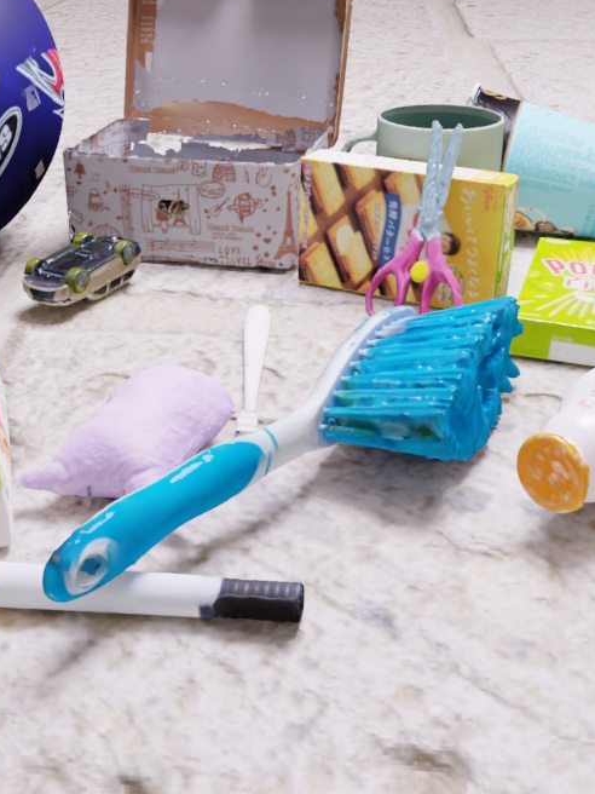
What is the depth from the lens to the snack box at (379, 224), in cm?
71.9
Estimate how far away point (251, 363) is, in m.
0.610
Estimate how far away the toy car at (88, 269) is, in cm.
72.5
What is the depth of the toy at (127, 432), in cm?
52.5
